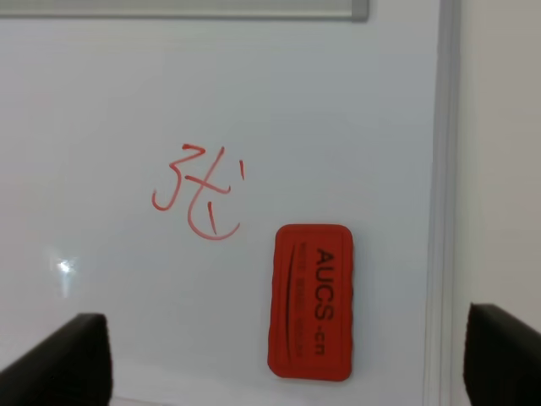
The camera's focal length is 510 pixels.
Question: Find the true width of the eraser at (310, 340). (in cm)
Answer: 5.5 cm or so.

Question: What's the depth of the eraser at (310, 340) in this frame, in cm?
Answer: Maybe 34.2 cm.

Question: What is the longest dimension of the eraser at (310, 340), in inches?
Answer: My estimate is 4.2 in.

